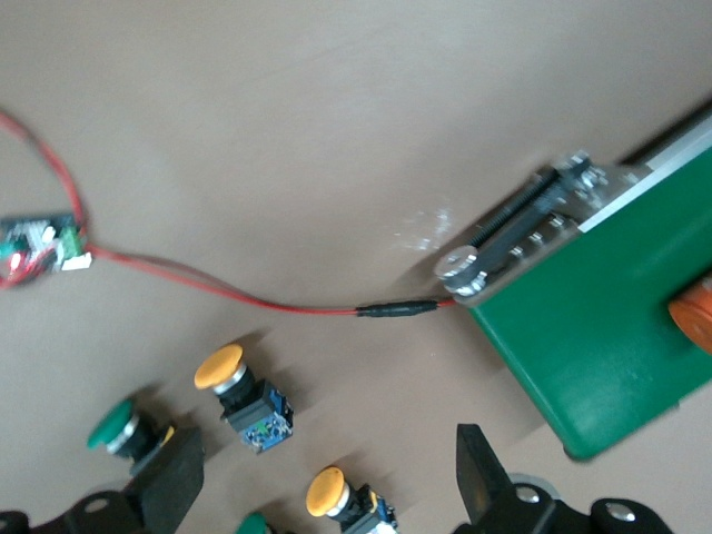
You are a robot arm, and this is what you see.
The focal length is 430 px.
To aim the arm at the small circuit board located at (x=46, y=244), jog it 19.4 centimetres left and 7.0 centimetres up.
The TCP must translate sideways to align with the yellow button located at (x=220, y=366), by 8.7 centimetres left.
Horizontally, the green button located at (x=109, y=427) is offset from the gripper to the left.
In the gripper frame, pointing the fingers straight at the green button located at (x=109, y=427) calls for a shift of 16.7 centimetres left and 6.0 centimetres down.
